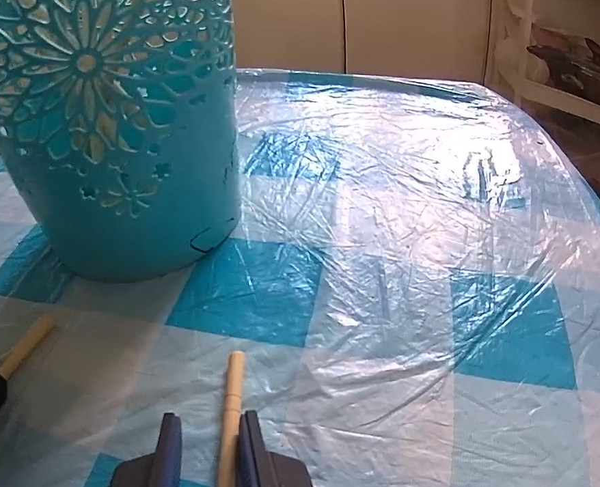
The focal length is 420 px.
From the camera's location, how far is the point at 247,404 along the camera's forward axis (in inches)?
5.17

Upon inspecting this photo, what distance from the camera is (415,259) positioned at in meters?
0.19

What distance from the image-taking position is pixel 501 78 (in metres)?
0.86

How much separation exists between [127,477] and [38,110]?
0.378ft

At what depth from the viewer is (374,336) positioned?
0.15 meters

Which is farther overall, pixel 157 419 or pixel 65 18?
pixel 157 419

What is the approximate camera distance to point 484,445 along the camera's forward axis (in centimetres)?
11.9

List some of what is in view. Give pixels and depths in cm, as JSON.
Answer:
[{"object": "checked tablecloth", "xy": [417, 251], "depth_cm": 19.1}]

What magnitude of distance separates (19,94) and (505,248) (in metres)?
0.21

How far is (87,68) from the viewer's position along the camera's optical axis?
0.368 feet

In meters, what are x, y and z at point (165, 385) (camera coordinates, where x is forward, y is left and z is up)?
(0.136, 0.047, -0.049)

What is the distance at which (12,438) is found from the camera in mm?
111

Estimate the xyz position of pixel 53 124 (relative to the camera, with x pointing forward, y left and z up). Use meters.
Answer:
(0.120, 0.079, 0.044)

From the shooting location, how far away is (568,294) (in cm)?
17.1

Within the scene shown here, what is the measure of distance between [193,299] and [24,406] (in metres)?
0.08

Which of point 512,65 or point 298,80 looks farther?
point 512,65

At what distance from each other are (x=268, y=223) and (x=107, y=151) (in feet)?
0.30

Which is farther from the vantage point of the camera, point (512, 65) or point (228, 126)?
point (512, 65)
